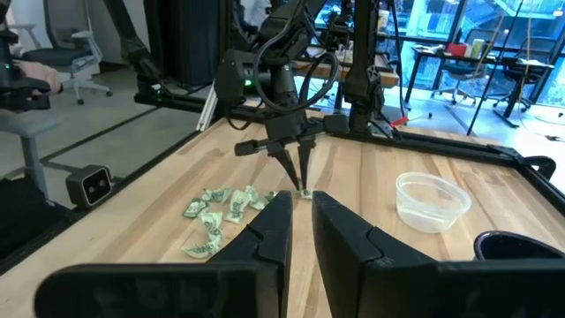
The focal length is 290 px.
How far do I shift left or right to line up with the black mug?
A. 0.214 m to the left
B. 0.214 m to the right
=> B. 0.214 m to the right
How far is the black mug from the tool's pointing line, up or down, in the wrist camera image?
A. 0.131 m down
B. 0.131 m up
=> A. 0.131 m down
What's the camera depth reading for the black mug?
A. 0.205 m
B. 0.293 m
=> B. 0.293 m
